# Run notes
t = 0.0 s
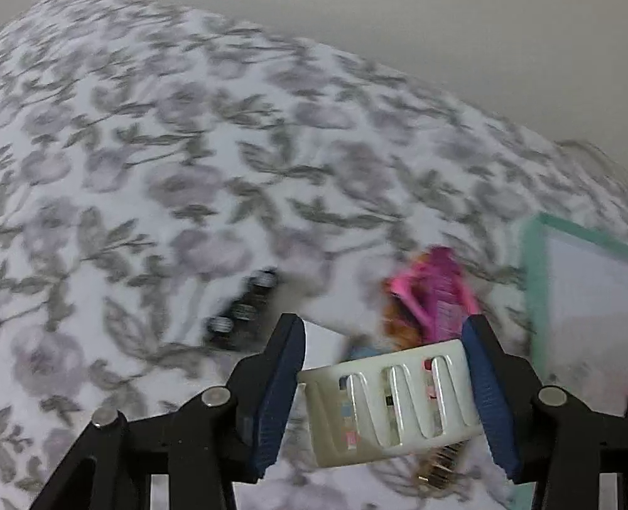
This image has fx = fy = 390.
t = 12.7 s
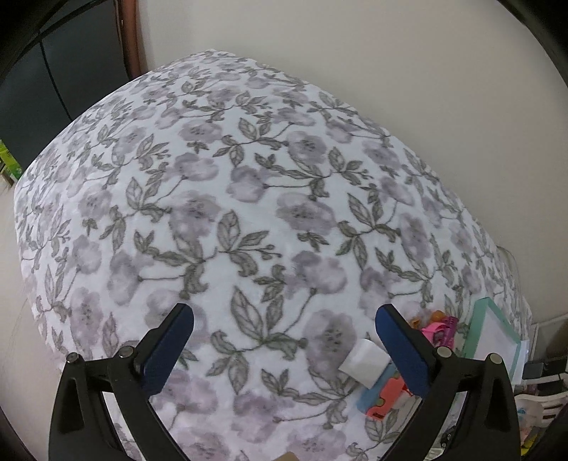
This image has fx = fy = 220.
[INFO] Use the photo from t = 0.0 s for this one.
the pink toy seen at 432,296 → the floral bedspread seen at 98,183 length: 30.5 centimeters.
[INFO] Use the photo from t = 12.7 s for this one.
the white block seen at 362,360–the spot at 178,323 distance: 17.9 centimeters.
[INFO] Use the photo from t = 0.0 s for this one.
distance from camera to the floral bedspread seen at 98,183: 31.9 centimeters.
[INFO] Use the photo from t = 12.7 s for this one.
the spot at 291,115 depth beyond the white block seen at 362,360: 15.1 centimeters.
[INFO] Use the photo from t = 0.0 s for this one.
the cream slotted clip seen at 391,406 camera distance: 9.9 centimeters.
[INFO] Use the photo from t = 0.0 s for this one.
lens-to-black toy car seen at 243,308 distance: 25.3 centimeters.
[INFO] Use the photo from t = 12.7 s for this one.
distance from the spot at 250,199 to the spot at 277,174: 5.4 centimeters.
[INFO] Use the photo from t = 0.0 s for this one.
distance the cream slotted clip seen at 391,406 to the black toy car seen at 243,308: 16.8 centimeters.
